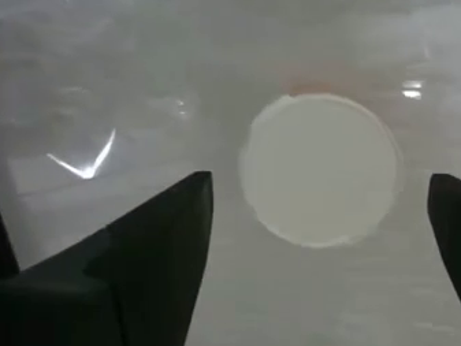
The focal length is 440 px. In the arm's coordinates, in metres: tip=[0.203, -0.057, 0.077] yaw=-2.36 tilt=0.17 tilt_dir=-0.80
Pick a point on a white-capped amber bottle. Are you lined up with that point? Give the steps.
White-capped amber bottle: at (319, 167)
Where the gripper would land: (317, 164)
Gap right in the image ≈ 0.001 m
Gap up in the image ≈ -0.001 m
Image right, in the arm's axes = (cos(yaw), sin(yaw)) = (cos(-2.36), sin(-2.36)) = (-0.710, -0.704)
Image up, in the arm's axes = (-sin(yaw), cos(yaw)) = (0.704, -0.710)
Move = gap right · image right + gap up · image up = 0.001 · (-0.710, -0.704) + (-0.001) · (0.704, -0.710) = (-0.001, 0.000) m
Goal = tip + move = (0.203, -0.057) + (-0.001, 0.000) = (0.202, -0.057) m
Distance to move = √((-0.001)² + 0.000²) = 0.001 m
Lined up (within 0.02 m)? 0.001 < 0.02, so yes
